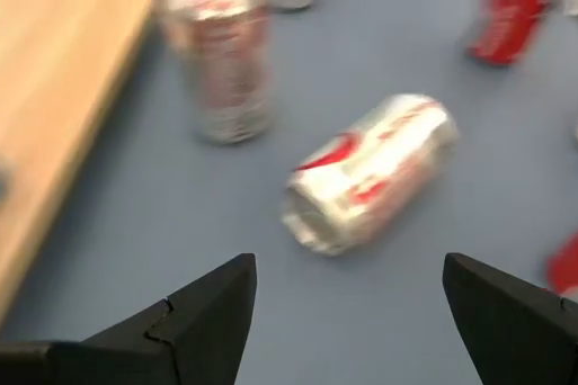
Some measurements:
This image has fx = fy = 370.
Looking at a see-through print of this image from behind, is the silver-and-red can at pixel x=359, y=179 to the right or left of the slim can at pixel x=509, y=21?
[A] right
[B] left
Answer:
A
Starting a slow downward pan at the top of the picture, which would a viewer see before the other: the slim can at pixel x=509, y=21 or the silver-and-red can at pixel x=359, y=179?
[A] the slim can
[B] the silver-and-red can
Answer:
A
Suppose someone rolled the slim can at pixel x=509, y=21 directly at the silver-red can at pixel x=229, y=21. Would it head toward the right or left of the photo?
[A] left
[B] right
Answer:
A
